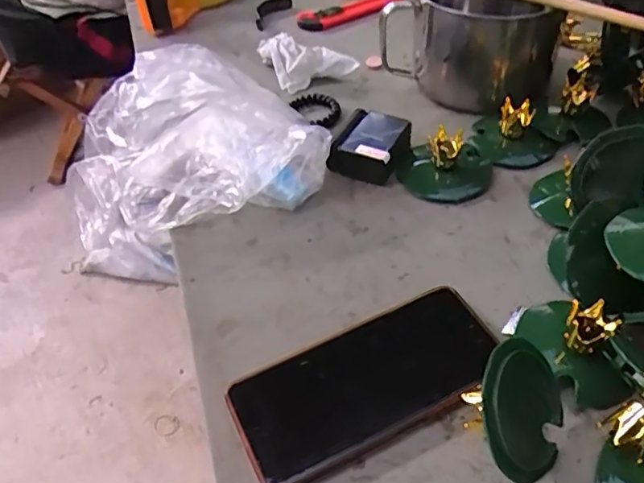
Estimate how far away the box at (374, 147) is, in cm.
47.7
